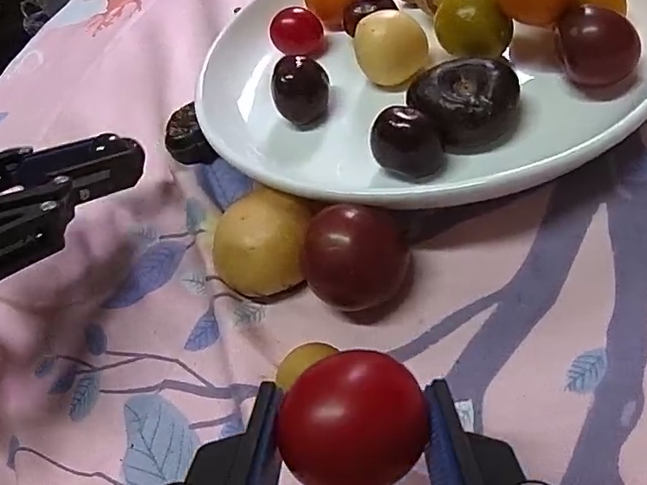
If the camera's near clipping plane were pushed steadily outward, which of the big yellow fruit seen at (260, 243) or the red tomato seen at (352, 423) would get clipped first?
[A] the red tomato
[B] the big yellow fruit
[A]

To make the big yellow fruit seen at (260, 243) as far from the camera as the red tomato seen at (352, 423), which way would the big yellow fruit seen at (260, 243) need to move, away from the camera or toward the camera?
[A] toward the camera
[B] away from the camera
[A]

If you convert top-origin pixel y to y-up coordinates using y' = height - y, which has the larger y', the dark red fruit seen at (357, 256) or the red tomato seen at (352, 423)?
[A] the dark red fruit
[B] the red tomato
[A]

